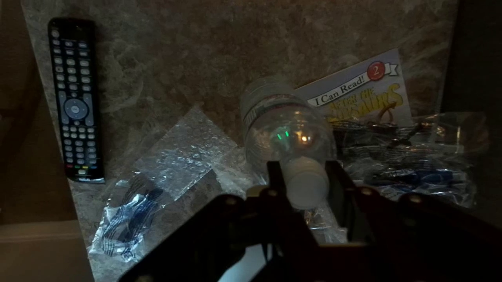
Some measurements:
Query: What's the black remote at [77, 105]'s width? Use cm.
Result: about 4.8 centimeters
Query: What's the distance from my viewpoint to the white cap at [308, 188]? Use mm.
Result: about 161 millimeters
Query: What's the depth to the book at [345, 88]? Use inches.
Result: about 15.6 inches
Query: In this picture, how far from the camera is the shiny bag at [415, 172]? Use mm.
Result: about 385 millimeters
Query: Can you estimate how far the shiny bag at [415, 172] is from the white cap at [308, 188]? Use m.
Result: about 0.292 meters
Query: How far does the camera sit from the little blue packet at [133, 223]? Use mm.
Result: about 410 millimeters
